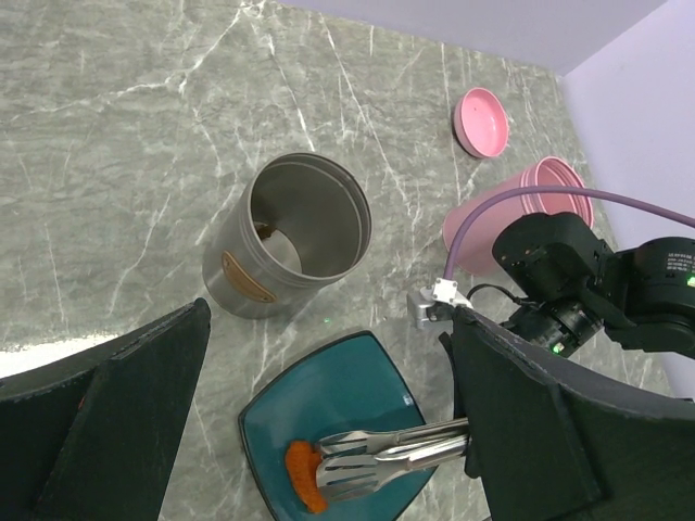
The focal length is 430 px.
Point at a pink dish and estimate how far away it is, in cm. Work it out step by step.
Pixel: (481, 125)
Opposite edges: (473, 88), (487, 156)
Span in pixels = √((487 - 473)² + (156 - 88)²) = 69 px
Actual span ≈ 11.1 cm
Depth = focal length · actual span / span in pixels = 430 · 11.1 / 69 = 69.2 cm
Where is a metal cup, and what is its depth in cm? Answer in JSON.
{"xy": [295, 233], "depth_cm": 44.6}
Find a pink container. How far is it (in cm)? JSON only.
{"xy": [551, 170], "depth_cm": 52.8}
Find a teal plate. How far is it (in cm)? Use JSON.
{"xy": [345, 385], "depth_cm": 44.2}
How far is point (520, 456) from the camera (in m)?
0.090
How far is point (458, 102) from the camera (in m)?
0.678
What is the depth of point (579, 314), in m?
0.357
